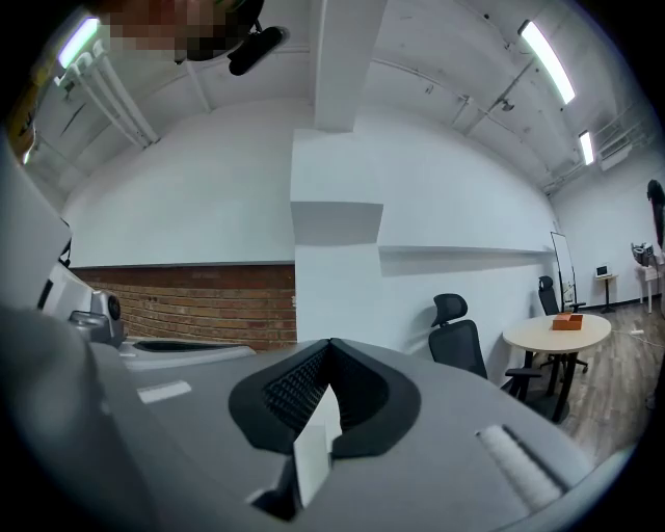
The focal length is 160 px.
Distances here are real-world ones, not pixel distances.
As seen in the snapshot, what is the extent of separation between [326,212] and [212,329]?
0.928m

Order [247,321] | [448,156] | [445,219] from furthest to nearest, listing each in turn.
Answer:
[448,156]
[445,219]
[247,321]

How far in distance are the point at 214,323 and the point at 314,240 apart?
769mm

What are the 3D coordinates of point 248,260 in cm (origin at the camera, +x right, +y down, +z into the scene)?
(-41.3, -1.4, 72.9)

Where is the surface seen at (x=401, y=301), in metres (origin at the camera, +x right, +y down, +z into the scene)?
(0.435, 0.242, 0.910)

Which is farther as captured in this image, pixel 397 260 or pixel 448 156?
pixel 448 156

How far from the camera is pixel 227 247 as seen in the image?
72.7 cm

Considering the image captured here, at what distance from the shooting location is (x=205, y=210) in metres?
0.750

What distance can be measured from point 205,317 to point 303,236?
78.0cm

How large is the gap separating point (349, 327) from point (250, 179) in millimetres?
991

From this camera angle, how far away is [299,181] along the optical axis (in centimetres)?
62.3

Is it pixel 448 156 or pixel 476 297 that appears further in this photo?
pixel 448 156

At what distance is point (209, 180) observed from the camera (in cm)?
79.2

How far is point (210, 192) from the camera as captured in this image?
775 mm

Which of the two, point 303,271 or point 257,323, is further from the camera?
point 257,323

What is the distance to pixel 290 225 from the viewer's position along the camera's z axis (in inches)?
30.91

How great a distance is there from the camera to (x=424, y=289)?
0.942 meters

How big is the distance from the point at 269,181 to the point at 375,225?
2.163 feet

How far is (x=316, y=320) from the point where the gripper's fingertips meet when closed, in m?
0.600

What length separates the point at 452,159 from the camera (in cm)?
110.0

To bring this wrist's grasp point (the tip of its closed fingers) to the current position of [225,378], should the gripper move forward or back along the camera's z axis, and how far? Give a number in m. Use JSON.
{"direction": "back", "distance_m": 0.059}

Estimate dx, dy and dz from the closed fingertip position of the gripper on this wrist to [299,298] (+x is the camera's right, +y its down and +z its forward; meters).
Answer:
(-0.135, 0.107, 0.574)

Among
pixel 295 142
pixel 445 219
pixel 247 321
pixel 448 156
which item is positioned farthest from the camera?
pixel 448 156

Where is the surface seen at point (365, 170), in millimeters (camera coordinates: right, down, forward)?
(160, -440, 676)

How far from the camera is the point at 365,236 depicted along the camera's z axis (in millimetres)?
743

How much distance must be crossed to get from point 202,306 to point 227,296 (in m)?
0.188

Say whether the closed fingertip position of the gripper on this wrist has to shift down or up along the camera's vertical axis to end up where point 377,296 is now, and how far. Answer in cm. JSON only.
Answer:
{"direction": "down", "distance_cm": 10.6}
